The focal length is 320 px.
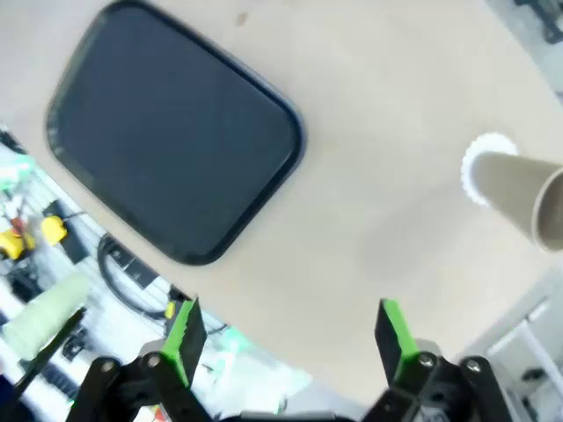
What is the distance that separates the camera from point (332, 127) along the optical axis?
1.170 ft

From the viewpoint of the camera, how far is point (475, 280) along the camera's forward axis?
0.411 m

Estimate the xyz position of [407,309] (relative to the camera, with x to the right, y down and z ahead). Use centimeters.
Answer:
(18.6, 13.2, 43.7)

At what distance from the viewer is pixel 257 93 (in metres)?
0.347

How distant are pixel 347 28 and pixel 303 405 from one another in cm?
98.3

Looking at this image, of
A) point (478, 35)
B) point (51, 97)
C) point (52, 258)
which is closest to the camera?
point (478, 35)

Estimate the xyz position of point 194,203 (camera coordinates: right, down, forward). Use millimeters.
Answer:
(-114, -23, 402)

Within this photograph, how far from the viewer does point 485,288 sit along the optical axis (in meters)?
0.416

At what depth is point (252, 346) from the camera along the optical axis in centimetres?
66.6

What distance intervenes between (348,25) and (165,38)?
220 mm

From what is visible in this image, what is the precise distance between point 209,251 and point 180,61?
251 millimetres

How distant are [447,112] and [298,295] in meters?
0.314

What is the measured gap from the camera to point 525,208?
0.229 metres

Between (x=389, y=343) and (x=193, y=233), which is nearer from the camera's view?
(x=389, y=343)

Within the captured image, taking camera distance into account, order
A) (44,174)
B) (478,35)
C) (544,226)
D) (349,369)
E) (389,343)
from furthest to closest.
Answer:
1. (44,174)
2. (349,369)
3. (478,35)
4. (544,226)
5. (389,343)

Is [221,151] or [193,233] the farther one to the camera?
[193,233]

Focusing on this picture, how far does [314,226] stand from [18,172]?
679 millimetres

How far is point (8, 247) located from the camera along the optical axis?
21.92 inches

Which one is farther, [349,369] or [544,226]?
[349,369]

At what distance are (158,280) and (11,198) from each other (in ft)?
1.411

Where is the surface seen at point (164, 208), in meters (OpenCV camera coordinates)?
(-0.160, -0.017, 0.409)

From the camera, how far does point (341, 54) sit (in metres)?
0.326

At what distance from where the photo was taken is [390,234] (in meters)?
0.398
